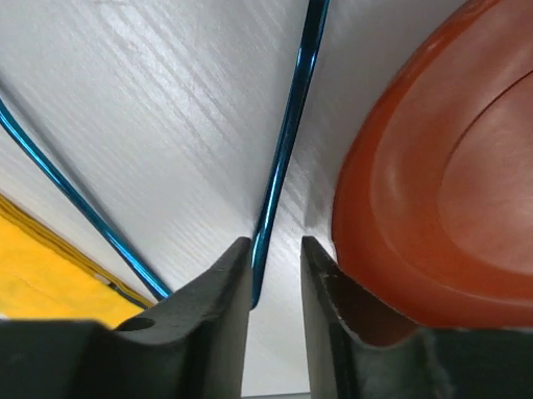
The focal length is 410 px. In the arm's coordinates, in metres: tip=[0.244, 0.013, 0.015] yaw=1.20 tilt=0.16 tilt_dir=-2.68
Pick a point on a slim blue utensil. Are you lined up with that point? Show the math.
Slim blue utensil: pixel (285, 159)
Spot straight below the gripper: (277, 233)
Gap right in the picture ≈ 0.003 m
Gap up in the picture ≈ 0.037 m
Picture right, in the arm's axes = (cos(yaw), sin(yaw)) = (cos(1.20), sin(1.20)) = (0.362, 0.932)
Picture up, in the arm's axes = (-sin(yaw), cos(yaw)) = (-0.932, 0.362)
Move = gap right × picture right + gap up × picture up = 0.003 × (0.362, 0.932) + 0.037 × (-0.932, 0.362) = (-0.033, 0.016) m
Target = tip + move = (0.244, 0.013) + (-0.033, 0.016) = (0.211, 0.029) m
Distance to move = √((-0.033)² + 0.016²) = 0.037 m
Lined up (within 0.02 m)? 0.037 ≥ 0.02, so no
